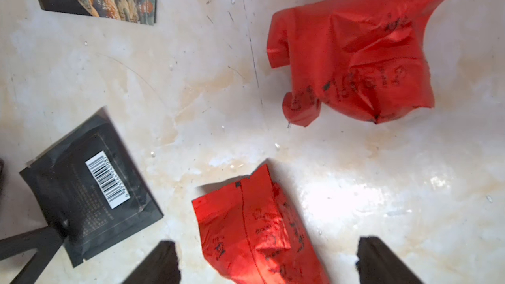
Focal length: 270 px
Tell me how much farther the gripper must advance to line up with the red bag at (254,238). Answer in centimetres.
4 centimeters.

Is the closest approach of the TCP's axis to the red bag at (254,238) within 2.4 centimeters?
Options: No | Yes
No

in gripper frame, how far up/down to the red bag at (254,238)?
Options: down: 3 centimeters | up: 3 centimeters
down: 3 centimeters

